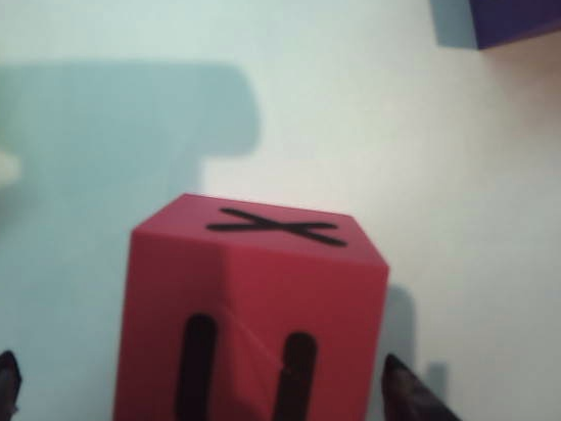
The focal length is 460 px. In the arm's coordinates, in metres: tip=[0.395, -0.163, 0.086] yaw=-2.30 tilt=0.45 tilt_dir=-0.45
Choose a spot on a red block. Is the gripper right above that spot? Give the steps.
Red block: at (248, 316)
Where the gripper would land: (197, 371)
Gap right in the image ≈ 0.011 m
Gap up in the image ≈ 0.014 m
Image right, in the arm's axes = (cos(yaw), sin(yaw)) = (cos(-2.30), sin(-2.30)) = (-0.666, -0.746)
Image up, in the arm's axes = (-sin(yaw), cos(yaw)) = (0.746, -0.666)
Move = gap right × image right + gap up × image up = 0.011 × (-0.666, -0.746) + 0.014 × (0.746, -0.666) = (0.003, -0.018) m
New position = tip + move = (0.395, -0.163) + (0.003, -0.018) = (0.398, -0.181) m
Length of the move = √(0.003² + (-0.018)²) = 0.018 m
Lined up (within 0.02 m)? 0.018 < 0.02, so yes
